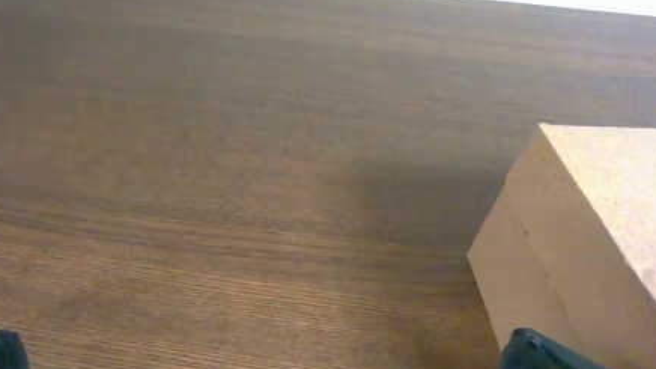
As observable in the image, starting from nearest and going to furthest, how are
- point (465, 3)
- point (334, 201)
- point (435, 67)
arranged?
point (334, 201) → point (435, 67) → point (465, 3)

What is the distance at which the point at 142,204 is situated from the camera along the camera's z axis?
29.8 cm

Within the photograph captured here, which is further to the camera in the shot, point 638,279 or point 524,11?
point 524,11

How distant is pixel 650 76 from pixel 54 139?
0.52 meters

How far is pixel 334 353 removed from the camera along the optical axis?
0.805ft

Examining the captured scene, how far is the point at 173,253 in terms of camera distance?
0.28 metres

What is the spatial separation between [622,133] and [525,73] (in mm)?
252

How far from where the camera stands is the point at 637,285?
179 mm

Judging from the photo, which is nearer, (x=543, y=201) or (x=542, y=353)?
(x=542, y=353)

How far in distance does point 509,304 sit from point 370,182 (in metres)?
0.12

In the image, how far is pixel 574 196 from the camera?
211 mm

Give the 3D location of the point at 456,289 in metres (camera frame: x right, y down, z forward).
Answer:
(0.070, 0.059, 0.283)

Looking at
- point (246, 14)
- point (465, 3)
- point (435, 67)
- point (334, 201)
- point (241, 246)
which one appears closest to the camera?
point (241, 246)

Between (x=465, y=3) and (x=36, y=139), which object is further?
(x=465, y=3)

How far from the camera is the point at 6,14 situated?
0.46 meters

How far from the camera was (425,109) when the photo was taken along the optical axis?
1.342 ft

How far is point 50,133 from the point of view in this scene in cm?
33.6

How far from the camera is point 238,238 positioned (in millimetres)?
289

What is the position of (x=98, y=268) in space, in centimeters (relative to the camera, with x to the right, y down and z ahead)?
(-12.8, 4.7, 26.0)

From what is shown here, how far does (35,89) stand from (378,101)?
281mm

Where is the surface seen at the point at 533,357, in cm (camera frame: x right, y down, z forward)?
(3.6, 3.0, 9.0)

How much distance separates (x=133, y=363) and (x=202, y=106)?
0.697ft

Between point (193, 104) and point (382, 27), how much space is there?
0.23 meters
